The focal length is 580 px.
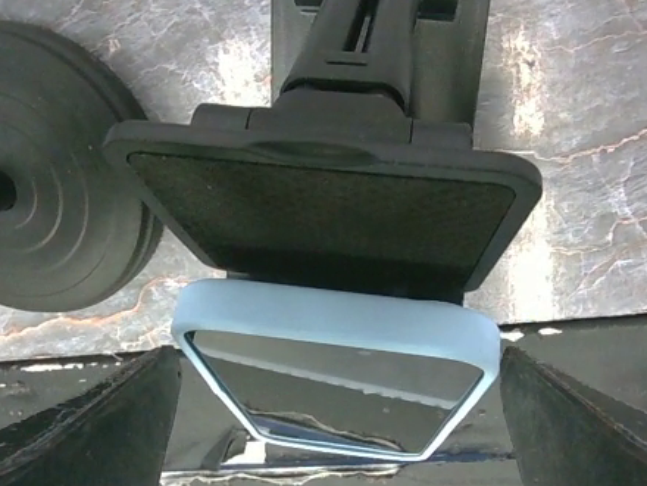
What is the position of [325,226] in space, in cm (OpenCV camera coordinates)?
(0.1, -0.3, 10.3)

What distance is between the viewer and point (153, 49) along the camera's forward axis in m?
0.21

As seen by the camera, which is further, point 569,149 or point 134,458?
point 569,149

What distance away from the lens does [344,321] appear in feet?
0.39

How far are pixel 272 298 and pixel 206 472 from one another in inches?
7.11

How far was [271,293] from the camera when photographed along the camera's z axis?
124 millimetres

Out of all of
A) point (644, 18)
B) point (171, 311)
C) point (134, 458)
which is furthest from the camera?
point (171, 311)

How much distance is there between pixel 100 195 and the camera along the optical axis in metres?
0.21

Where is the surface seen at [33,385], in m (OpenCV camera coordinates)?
(-0.136, 0.067, 0.271)

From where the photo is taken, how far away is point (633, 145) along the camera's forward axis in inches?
7.72

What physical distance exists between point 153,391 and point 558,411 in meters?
0.09

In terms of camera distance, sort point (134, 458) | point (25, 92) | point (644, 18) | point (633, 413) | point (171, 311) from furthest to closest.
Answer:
1. point (171, 311)
2. point (25, 92)
3. point (644, 18)
4. point (134, 458)
5. point (633, 413)

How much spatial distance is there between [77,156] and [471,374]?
0.16 metres

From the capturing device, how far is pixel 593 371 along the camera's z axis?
0.740ft

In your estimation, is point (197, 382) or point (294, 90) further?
point (197, 382)

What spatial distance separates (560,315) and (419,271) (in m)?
0.13

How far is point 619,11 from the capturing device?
7.23 inches

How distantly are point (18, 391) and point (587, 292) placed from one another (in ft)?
0.85

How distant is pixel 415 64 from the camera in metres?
0.19

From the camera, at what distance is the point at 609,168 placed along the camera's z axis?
200 millimetres

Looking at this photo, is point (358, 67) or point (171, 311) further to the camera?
point (171, 311)

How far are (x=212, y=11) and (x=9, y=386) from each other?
0.647 ft

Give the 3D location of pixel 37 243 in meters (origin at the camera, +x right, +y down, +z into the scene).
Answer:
(-0.108, 0.001, 0.222)
